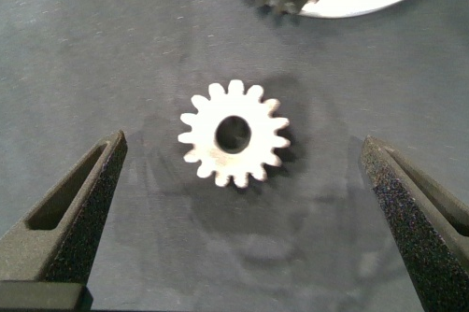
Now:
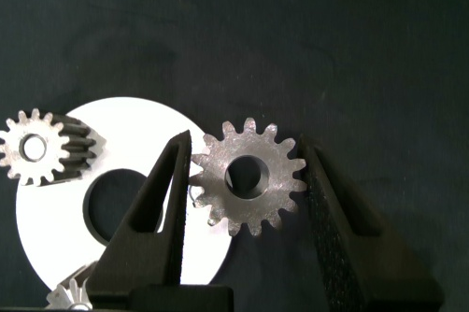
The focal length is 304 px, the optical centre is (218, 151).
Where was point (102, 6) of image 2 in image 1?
out of view
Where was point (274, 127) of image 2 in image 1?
moved
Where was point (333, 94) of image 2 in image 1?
out of view
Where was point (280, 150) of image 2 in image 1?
moved
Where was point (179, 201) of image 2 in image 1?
on the gripper
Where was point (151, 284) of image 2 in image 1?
on the gripper
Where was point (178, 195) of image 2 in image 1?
on the gripper
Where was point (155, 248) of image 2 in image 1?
on the gripper
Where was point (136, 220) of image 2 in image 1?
on the gripper
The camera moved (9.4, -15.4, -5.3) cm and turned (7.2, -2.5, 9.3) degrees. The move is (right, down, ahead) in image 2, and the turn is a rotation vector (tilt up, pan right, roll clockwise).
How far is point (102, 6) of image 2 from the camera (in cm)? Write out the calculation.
Same point in image 1: out of view, so can't triangulate
Estimated depth ≈ 19.5 cm
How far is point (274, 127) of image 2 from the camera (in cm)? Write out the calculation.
Same point in image 1: it moved, so can't triangulate
Estimated depth ≈ 10.9 cm
